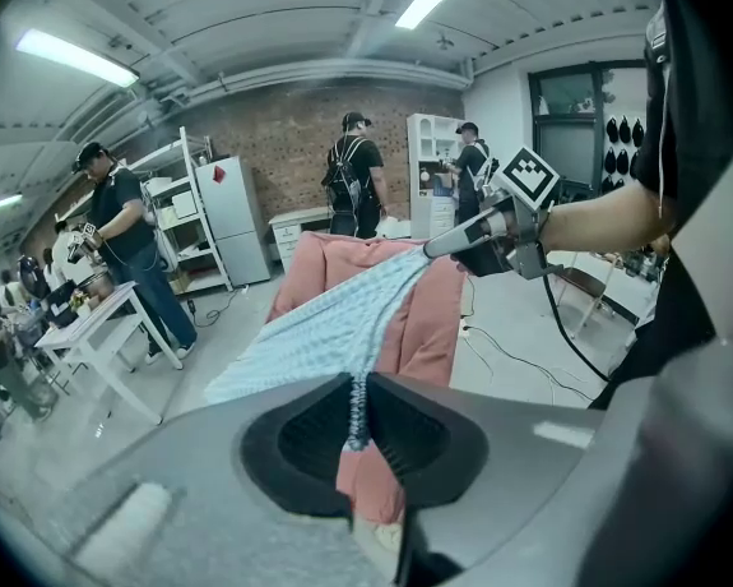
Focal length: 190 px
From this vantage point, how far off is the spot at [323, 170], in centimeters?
231 cm
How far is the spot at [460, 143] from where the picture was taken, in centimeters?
229 cm
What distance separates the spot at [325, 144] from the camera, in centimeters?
213 cm
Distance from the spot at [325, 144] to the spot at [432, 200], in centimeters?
163 cm
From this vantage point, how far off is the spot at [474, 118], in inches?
84 in
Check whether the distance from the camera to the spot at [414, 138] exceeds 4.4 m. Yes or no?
No
